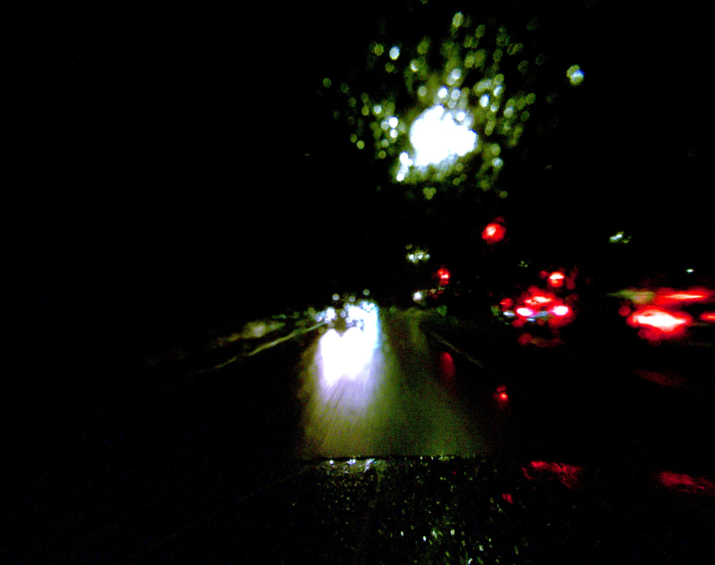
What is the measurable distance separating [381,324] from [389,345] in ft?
32.6

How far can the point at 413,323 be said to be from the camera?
19724 mm

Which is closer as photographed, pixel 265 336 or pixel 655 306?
pixel 655 306

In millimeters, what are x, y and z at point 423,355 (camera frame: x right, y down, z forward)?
(1904, 2134, 8435)

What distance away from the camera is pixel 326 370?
7356 millimetres

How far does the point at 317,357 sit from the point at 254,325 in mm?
5271

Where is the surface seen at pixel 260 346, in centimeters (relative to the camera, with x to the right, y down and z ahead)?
(-362, 240, 1136)

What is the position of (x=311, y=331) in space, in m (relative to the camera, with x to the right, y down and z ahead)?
(-2.72, 2.94, 18.08)

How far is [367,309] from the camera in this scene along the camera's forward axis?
34856 millimetres

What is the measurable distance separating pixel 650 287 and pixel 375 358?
234 ft

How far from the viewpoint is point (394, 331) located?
1482cm

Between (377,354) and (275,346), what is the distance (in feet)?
16.5

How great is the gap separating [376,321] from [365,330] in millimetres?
6811

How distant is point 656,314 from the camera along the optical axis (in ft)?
18.8

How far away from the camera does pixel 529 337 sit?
1096 cm

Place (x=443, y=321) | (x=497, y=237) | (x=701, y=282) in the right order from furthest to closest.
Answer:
(x=701, y=282) → (x=497, y=237) → (x=443, y=321)

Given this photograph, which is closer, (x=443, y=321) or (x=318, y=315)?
(x=443, y=321)

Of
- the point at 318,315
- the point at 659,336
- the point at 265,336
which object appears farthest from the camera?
the point at 318,315

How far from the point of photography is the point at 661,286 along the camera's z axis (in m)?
51.8

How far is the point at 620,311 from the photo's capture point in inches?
259

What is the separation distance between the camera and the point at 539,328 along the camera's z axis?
1104 cm

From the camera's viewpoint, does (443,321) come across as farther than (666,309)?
Yes

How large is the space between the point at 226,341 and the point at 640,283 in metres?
76.6
